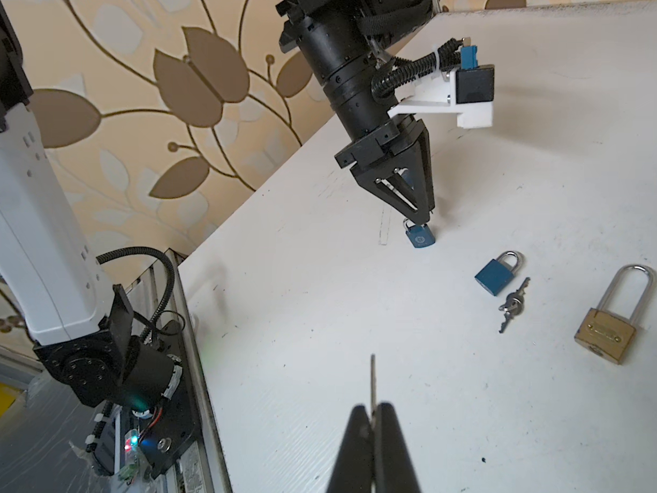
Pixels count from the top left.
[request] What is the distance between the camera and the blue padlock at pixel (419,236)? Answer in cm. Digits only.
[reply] 37.7
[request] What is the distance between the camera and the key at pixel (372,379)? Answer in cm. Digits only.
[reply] 32.6
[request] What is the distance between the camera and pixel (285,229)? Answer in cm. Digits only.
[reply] 55.9
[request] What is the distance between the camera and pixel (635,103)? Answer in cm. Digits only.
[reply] 32.5
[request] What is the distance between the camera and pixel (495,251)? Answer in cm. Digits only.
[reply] 33.0
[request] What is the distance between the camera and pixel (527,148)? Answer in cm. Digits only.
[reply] 37.4
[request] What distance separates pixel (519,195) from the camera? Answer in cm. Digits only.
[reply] 34.8
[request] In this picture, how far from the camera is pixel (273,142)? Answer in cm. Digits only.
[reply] 75.0
